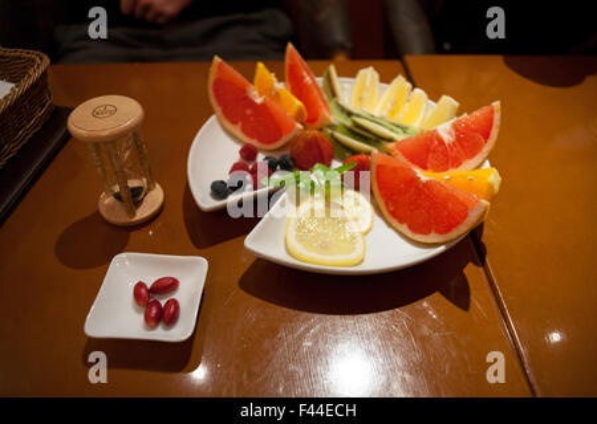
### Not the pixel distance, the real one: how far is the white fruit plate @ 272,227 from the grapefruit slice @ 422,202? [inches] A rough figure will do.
5 inches

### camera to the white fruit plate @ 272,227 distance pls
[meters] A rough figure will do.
0.46 meters

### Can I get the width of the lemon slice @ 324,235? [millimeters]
66 millimeters

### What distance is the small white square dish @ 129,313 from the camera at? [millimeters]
420 millimeters

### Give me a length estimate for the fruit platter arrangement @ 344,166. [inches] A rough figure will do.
11 inches

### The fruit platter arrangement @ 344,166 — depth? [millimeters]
493 millimeters

